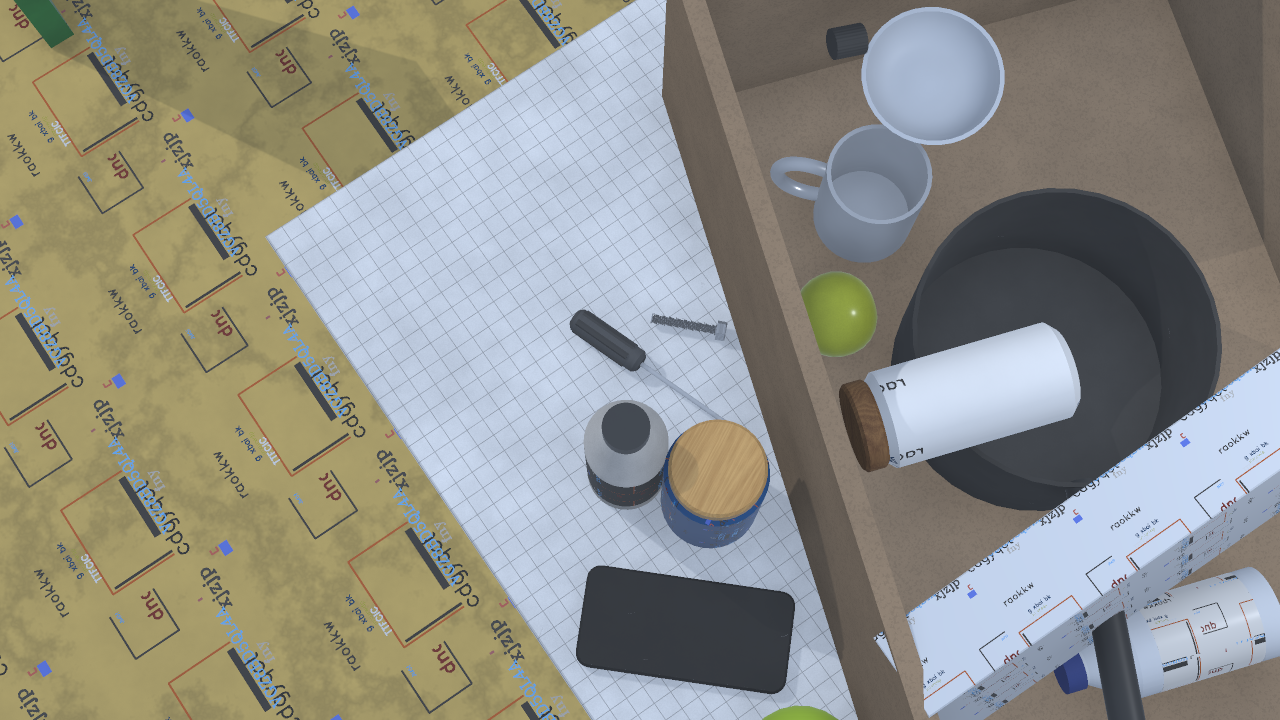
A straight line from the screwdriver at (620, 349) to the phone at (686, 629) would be 0.7 feet long.
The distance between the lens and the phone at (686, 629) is 3.9 feet.
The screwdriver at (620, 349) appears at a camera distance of 4.0 feet.
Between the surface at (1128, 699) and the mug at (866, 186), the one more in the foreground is the surface at (1128, 699).
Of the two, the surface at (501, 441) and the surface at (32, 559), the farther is the surface at (32, 559).
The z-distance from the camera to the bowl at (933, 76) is 3.9 feet.
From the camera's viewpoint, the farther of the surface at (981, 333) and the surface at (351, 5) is the surface at (351, 5).
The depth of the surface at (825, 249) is 4.1 feet.
